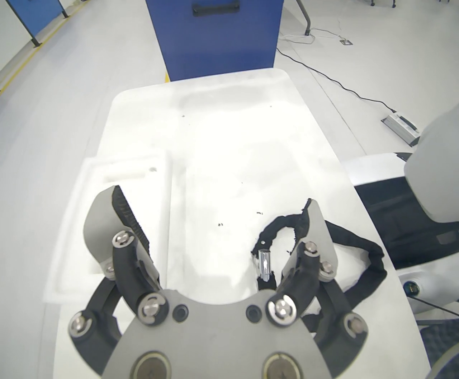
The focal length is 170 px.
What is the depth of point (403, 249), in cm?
54.7
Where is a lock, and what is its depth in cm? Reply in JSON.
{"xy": [374, 267], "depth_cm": 26.2}
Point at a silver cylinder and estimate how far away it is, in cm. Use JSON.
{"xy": [264, 264], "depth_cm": 26.3}
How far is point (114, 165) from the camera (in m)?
0.389
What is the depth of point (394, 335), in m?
0.227
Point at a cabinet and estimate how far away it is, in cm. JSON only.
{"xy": [215, 40], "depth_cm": 54.6}
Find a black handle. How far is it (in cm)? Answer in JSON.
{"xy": [215, 8], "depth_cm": 46.7}
